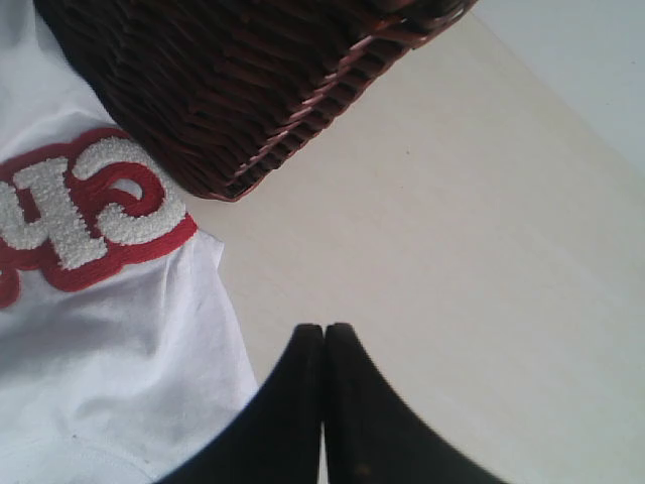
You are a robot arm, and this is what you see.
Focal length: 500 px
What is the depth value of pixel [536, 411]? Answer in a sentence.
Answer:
Measured from the camera, pixel [536, 411] is 16.3 in away.
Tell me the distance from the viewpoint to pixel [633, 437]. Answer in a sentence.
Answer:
In camera coordinates, pixel [633, 437] has a depth of 18.1 in.
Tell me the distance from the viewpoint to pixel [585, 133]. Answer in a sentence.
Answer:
The depth of pixel [585, 133] is 21.7 in.
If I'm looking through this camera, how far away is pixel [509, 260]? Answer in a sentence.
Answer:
From the lens, pixel [509, 260] is about 17.6 in away.
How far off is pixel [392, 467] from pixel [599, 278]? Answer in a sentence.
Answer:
Measured in 3D, the distance from pixel [599, 278] to pixel [392, 467] is 20.0 in.
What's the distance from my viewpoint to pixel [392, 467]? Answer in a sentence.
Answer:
Pixel [392, 467] is at a depth of 2.5 in.
